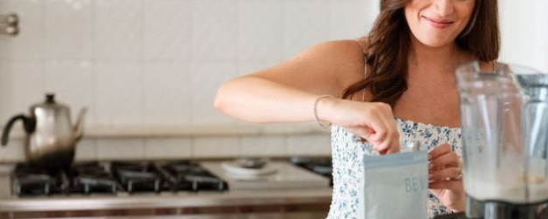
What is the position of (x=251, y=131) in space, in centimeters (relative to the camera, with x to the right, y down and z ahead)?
(-8, 8, 294)

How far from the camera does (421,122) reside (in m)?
1.63

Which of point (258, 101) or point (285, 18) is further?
point (285, 18)

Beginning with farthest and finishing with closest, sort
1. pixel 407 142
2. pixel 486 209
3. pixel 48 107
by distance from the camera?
pixel 48 107
pixel 407 142
pixel 486 209

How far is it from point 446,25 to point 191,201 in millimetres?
1117

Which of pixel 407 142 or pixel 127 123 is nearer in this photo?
pixel 407 142

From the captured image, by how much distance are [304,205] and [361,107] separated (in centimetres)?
132

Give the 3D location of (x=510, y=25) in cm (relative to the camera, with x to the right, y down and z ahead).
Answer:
(83, -30, 289)

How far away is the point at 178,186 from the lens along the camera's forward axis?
2.42 metres

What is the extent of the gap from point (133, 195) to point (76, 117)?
668 mm

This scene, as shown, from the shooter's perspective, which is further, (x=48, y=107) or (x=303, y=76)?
(x=48, y=107)

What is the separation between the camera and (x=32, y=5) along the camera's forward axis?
9.39 feet

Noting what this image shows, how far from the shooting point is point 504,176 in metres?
0.95

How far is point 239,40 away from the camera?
2.98 metres

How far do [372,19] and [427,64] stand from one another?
1351 millimetres

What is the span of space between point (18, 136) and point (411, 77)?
1644 millimetres

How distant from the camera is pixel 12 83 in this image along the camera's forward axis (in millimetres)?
2887

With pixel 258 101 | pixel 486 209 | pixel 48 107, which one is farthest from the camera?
pixel 48 107

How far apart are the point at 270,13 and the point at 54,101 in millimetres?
794

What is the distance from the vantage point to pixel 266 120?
1340 mm

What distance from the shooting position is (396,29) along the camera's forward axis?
1594 millimetres

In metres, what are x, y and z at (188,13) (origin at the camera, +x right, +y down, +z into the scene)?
(-0.30, -0.33, 2.94)

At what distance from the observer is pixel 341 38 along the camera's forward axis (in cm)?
302
